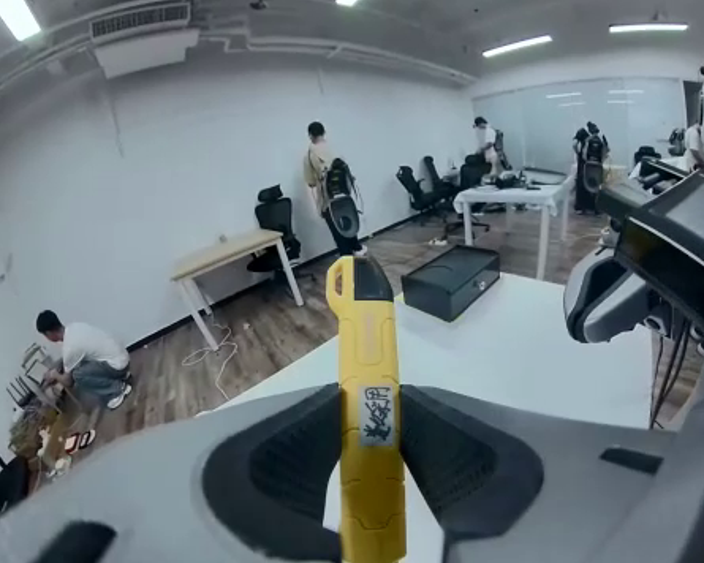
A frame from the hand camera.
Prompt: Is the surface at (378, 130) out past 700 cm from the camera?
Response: no

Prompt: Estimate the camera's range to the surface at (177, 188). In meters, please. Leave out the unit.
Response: 2.134

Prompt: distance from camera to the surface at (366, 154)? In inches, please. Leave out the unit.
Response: 130.8

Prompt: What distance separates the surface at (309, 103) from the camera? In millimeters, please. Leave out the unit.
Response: 2646

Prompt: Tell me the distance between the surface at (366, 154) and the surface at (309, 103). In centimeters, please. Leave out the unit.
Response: 110.3

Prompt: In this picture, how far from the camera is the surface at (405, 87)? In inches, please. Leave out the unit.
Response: 133.9

